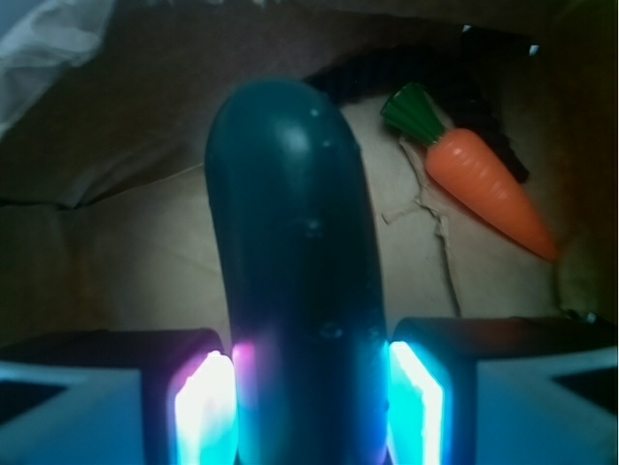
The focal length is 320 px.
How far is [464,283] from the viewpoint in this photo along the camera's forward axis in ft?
0.47

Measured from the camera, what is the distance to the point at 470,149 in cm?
11.6

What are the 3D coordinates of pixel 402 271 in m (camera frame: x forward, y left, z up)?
(0.147, -0.050, -0.016)

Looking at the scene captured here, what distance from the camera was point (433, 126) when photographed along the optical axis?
11.7 centimetres

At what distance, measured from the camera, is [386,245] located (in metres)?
0.15

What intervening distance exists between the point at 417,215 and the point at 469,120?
4.4 cm

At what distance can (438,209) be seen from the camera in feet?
0.45

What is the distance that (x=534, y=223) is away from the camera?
0.13 m

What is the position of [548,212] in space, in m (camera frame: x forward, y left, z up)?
(0.133, -0.112, 0.011)

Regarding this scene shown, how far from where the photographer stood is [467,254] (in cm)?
14.2

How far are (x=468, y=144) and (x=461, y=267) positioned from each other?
0.187 feet

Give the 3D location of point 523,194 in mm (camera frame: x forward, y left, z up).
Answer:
(127, -95, 18)

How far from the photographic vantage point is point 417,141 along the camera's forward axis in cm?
12.7

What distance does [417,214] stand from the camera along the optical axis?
0.14m
